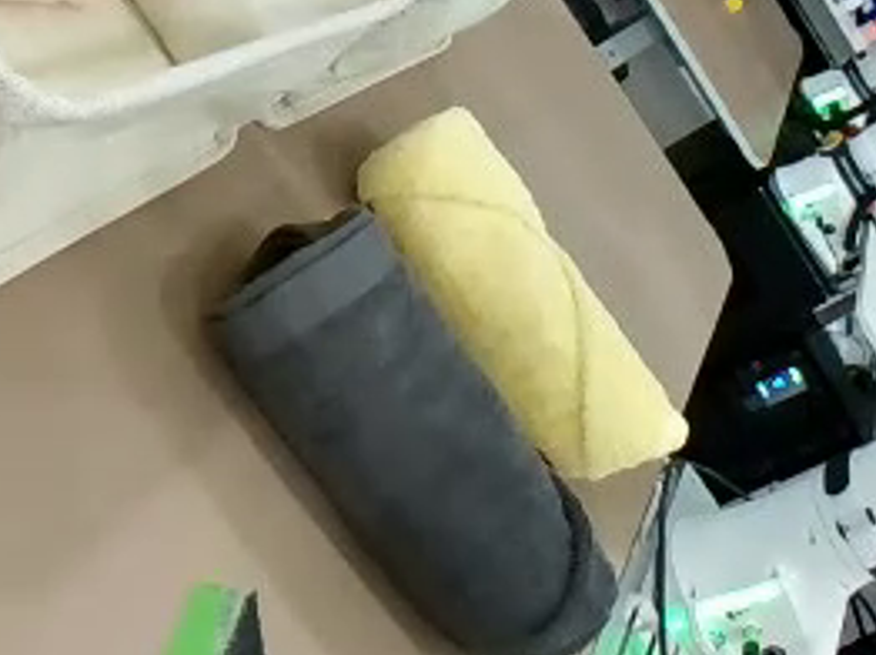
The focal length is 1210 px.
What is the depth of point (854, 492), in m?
1.000
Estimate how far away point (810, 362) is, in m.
2.656
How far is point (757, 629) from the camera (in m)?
1.032
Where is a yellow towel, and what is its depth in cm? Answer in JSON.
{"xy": [443, 188], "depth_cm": 61.4}
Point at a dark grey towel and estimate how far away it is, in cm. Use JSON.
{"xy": [339, 345], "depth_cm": 46.6}
